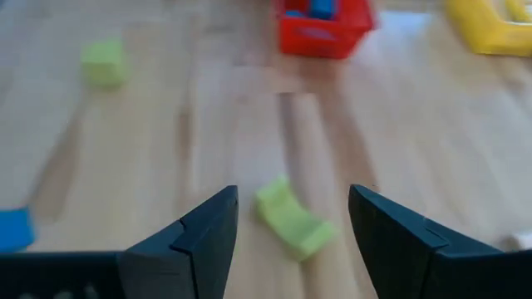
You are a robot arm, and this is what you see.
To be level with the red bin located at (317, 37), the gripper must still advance 23.8 centimeters.
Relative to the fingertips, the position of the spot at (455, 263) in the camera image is lower.
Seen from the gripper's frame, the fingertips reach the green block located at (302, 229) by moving 1.4 centimeters right, 7.8 centimeters down and 8.1 centimeters forward.
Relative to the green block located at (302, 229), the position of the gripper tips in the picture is higher.
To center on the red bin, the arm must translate right.
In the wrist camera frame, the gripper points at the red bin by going up.
